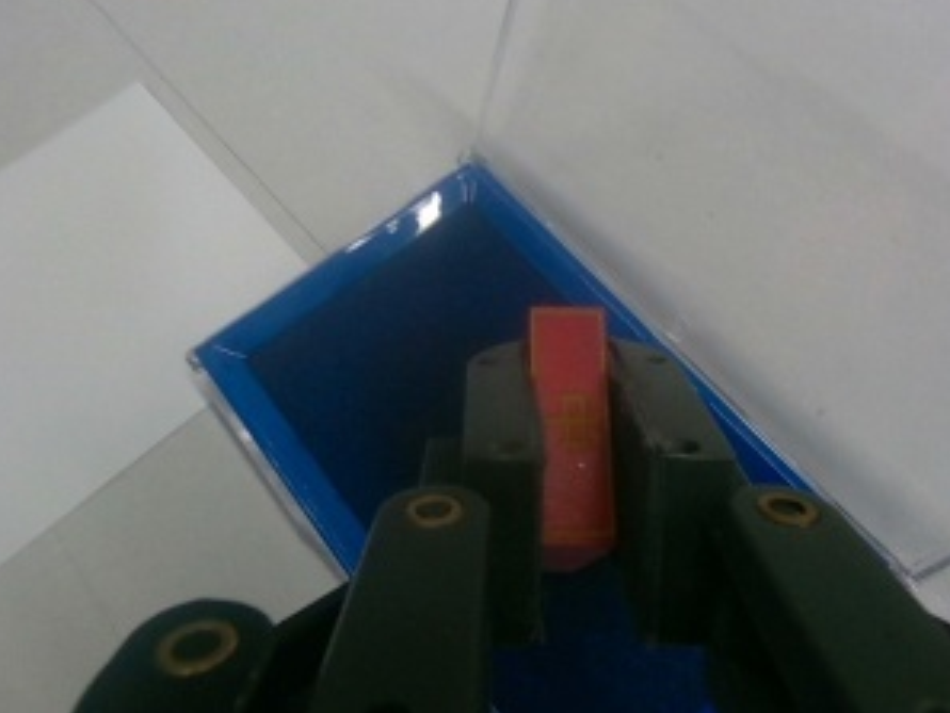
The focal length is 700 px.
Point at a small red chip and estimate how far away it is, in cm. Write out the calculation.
Pixel: (567, 343)
Edge pixels: (567, 307), (577, 566)
Apparent size = √((577 − 567)² + (566 − 307)²) = 259 px
Physical size ≈ 3.8 cm
Distance = focal length × physical size / apparent size = 700 × 3.8 / 259 = 10.3 cm
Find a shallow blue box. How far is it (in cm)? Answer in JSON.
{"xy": [334, 369], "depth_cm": 15.6}
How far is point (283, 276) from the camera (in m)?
0.184
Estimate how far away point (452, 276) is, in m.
0.164
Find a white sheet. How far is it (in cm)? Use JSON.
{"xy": [17, 321], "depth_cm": 18.3}
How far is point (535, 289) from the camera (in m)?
0.162
